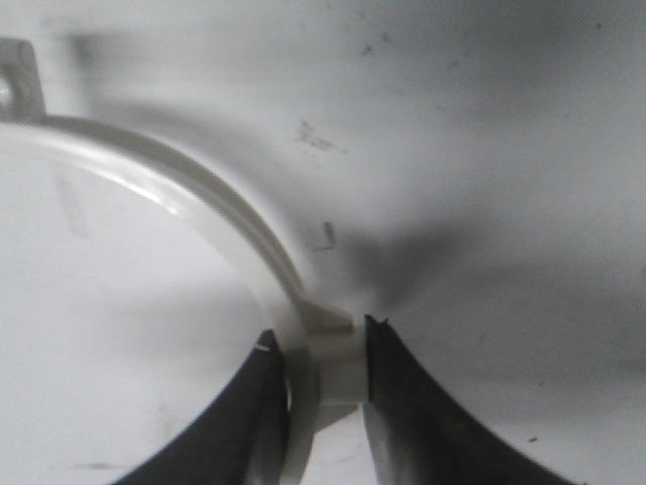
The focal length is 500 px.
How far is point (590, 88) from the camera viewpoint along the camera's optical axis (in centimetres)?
11.6

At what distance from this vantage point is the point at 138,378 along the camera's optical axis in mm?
146

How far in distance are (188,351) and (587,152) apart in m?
0.117

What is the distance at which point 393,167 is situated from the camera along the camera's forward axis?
12.3 cm

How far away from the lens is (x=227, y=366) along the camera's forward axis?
144 millimetres

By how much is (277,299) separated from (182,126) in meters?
0.049

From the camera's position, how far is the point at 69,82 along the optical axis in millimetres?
119

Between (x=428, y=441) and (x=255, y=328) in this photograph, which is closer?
(x=428, y=441)

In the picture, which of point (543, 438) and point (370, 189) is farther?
point (543, 438)

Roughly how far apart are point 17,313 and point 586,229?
155 millimetres

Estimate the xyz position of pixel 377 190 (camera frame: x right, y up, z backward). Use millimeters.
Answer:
(14, 10, -125)

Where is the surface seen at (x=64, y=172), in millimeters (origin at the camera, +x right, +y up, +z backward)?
(-65, 15, -127)

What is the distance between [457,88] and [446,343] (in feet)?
0.223

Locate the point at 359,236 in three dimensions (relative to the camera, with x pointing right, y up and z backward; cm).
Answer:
(1.0, -0.2, -12.9)

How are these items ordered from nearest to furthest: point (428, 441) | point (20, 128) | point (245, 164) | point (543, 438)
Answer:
point (428, 441)
point (20, 128)
point (245, 164)
point (543, 438)

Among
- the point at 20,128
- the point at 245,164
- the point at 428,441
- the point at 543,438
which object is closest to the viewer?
the point at 428,441

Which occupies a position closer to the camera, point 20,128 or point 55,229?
point 20,128

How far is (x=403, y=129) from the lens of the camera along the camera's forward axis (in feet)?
0.395

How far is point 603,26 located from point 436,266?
0.218ft

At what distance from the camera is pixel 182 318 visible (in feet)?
0.458

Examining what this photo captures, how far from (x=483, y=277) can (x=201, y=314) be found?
7.8 cm

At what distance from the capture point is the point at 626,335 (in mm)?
136

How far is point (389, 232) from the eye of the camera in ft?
0.421
